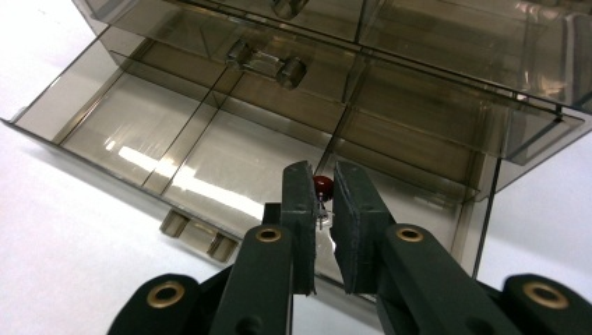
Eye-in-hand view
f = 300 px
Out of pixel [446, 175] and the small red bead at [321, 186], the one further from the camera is pixel [446, 175].
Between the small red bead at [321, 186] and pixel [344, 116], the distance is 3.4 inches.
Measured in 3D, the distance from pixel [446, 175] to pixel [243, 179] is 4.2 inches.
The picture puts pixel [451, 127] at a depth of 4.8 inches.
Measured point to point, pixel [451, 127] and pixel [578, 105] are 1.5 inches apart.
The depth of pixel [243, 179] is 6.4 inches.
